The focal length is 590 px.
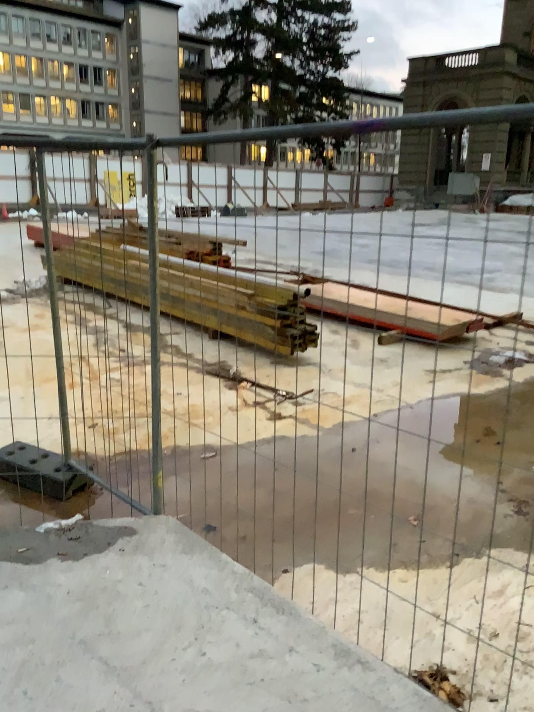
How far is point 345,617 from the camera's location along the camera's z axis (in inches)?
97.3

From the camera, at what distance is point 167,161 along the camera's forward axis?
2.35 meters

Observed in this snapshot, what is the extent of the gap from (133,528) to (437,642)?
4.46 feet

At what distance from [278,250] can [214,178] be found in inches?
16.3

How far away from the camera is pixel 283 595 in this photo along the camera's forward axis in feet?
8.63

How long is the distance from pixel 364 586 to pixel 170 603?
915mm

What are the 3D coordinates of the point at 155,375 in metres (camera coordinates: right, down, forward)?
(-0.49, 0.12, 2.61)

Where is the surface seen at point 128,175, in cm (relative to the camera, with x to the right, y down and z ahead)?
(-61, -76, 259)

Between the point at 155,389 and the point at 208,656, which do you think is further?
the point at 155,389

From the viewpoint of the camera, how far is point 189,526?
3227 mm

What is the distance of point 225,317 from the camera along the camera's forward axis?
7.61 ft

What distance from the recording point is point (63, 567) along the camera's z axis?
7.93 ft

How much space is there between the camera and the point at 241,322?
89.3 inches

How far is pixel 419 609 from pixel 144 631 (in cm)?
117

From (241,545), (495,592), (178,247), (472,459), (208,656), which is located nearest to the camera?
(208,656)

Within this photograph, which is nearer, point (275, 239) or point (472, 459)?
point (275, 239)

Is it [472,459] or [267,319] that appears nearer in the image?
[267,319]

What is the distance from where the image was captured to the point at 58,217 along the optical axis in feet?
9.96

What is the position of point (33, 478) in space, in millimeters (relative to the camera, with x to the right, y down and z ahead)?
(-1287, 721, 3268)

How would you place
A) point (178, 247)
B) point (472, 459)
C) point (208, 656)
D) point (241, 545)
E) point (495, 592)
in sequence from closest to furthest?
point (208, 656), point (178, 247), point (495, 592), point (241, 545), point (472, 459)

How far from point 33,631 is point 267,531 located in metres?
1.22

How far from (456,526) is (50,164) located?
2784 mm

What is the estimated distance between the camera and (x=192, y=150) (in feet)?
7.43
